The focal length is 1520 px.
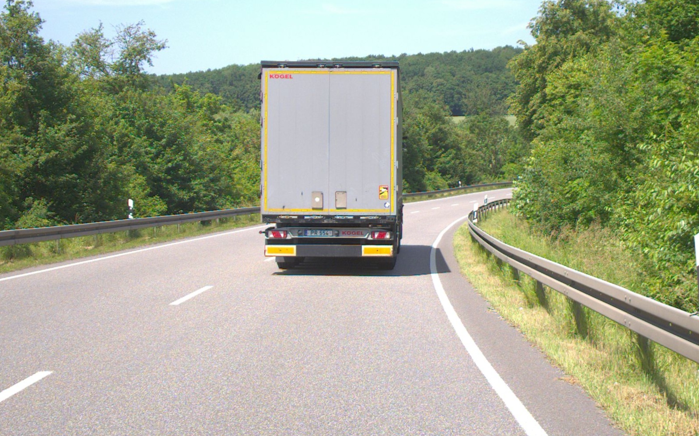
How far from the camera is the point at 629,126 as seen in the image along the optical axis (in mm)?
34327

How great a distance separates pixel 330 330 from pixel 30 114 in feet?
103

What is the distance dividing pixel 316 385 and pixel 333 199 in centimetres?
1502

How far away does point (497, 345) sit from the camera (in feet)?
50.9

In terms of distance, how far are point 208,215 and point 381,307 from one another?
111ft

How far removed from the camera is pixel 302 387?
12077 millimetres

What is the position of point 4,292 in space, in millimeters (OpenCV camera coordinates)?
(-5173, 1114, 22775)

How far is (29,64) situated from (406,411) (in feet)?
125

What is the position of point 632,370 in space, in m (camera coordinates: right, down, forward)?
(2.31, 1.24, 12.43)

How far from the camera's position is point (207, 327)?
17.4 meters

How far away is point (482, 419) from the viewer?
1042 cm

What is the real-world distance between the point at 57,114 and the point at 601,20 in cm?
3316

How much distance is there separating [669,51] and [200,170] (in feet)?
99.2

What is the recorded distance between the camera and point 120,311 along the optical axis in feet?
63.7

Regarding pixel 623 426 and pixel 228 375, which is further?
pixel 228 375

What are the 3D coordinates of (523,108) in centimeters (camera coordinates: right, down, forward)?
(835, -525, 7302)

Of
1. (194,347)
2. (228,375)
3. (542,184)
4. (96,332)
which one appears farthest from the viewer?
(542,184)

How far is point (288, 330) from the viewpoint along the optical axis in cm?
1703

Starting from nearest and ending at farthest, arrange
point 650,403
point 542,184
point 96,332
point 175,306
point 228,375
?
point 650,403, point 228,375, point 96,332, point 175,306, point 542,184

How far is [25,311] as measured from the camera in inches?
763

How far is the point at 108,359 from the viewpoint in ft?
46.1

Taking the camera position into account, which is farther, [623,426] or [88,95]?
[88,95]

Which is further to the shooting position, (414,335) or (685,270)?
(685,270)
